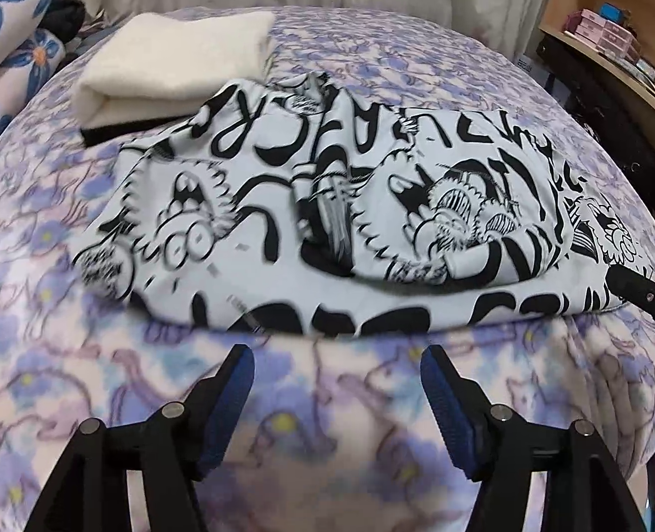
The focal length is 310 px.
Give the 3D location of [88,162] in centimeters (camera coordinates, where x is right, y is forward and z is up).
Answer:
(-28.2, 26.8, 12.4)

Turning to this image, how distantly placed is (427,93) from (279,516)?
56.4cm

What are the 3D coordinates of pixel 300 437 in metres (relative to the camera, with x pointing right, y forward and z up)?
(-0.015, 0.148, -0.093)

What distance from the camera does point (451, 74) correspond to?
56.4 centimetres

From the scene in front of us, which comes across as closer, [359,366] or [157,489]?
[157,489]

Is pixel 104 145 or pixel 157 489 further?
pixel 104 145

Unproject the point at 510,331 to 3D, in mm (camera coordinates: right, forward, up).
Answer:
(138, 200, -49)

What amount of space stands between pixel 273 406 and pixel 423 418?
8.7cm

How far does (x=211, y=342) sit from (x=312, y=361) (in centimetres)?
6.4

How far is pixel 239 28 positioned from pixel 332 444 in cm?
57.7

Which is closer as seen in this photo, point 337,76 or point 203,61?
point 203,61

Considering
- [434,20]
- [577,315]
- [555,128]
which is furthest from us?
[434,20]

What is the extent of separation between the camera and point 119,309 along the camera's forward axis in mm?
184

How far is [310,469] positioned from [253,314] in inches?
3.77

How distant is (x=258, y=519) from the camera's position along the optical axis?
0.374ft

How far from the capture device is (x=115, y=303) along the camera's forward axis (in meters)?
0.186

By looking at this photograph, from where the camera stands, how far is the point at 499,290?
0.595 feet

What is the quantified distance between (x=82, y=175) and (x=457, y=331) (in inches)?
15.65

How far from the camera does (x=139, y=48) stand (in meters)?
0.327

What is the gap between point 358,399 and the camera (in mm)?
168

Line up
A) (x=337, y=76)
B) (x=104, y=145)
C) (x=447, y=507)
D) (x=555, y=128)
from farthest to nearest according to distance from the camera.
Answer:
(x=555, y=128)
(x=337, y=76)
(x=104, y=145)
(x=447, y=507)

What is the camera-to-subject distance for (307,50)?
52.8cm

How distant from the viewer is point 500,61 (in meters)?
0.773
